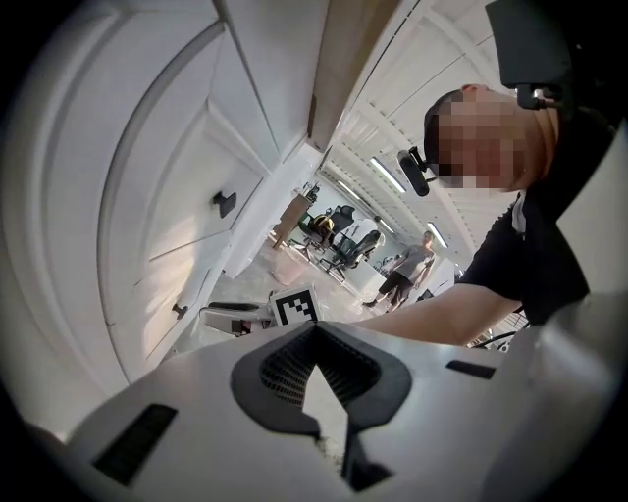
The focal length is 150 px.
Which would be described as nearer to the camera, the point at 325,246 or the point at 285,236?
the point at 285,236

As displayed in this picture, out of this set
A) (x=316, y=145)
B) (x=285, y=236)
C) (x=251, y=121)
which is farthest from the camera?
(x=285, y=236)

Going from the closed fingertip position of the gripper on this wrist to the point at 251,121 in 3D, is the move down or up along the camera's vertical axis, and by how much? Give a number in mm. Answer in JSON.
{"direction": "up", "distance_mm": 182}

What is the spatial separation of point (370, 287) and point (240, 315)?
3371mm

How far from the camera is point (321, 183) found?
5.331 meters

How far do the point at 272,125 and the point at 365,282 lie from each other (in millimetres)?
3416

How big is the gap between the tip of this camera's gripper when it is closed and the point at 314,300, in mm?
100

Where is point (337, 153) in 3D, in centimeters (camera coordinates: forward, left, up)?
(445.0, -72.0, 330.7)

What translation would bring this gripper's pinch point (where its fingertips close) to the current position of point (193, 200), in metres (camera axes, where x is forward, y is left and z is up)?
(0.014, 0.134, 0.106)

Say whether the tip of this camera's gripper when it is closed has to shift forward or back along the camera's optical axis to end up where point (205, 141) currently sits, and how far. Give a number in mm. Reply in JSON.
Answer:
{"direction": "back", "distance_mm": 23}

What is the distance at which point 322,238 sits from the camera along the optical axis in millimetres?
2377

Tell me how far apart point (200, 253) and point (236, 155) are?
0.528ft

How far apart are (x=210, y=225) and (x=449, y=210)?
431.8 centimetres

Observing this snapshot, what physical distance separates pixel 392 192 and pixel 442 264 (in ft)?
11.900

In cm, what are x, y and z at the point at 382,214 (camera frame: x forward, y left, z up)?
(553.9, -265.2, 147.9)

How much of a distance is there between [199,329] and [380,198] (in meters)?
6.249

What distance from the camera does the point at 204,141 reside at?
0.086 metres

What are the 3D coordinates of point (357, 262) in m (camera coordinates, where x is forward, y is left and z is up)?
(2.979, -0.863, -0.230)

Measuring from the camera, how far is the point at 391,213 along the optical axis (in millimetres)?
5406

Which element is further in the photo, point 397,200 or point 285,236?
point 397,200

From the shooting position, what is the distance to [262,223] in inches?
32.02

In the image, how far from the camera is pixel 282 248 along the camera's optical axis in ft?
7.201

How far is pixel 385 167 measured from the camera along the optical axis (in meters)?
3.189

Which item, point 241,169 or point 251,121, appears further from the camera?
point 241,169

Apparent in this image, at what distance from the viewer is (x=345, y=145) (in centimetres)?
385.7

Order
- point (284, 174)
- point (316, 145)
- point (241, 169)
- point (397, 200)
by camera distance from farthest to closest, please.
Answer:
point (397, 200), point (284, 174), point (316, 145), point (241, 169)

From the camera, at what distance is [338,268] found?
3.265 metres
